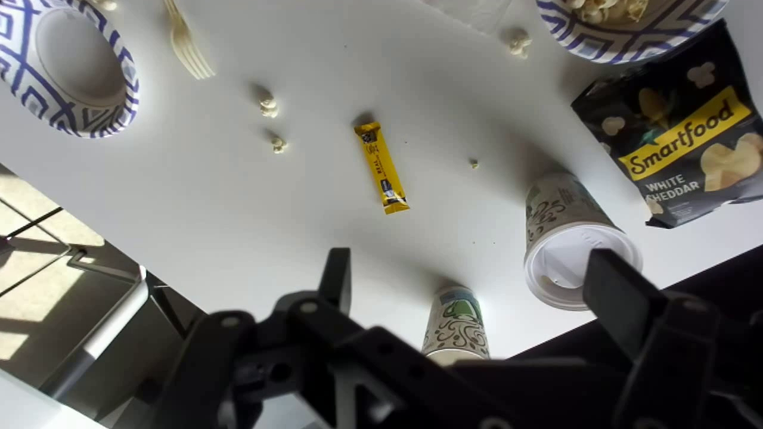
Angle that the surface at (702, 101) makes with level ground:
32 deg
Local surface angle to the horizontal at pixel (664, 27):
47 deg
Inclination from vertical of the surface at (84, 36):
88 deg
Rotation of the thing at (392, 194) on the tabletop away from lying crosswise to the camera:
71 deg
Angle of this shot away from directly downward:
34 deg
